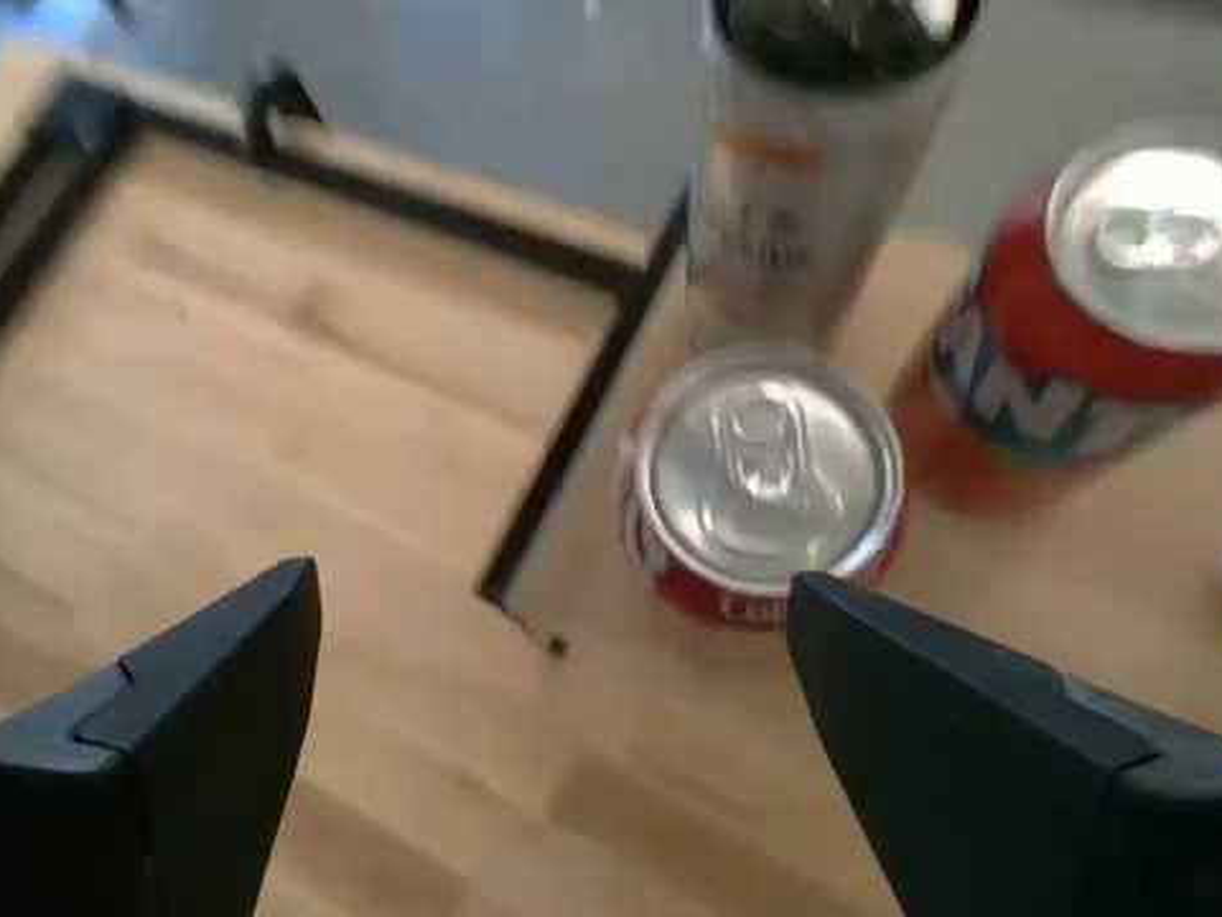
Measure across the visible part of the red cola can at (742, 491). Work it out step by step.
Real size ≈ 6.1 cm
Endpoints: (627, 546), (890, 422)
Apparent size = √((890 − 627)² + (546 − 422)²) = 291 px
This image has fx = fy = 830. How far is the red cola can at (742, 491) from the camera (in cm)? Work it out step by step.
Distance = focal length × real size ÷ apparent size = 830 × 6.1 ÷ 291 = 17.4 cm
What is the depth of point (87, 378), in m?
0.547
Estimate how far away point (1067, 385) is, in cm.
18.7
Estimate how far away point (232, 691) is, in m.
0.074
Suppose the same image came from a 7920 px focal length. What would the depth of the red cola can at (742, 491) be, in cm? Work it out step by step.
Distance = focal length × real size ÷ apparent size = 7920 × 6.1 ÷ 291 = 166.0 cm
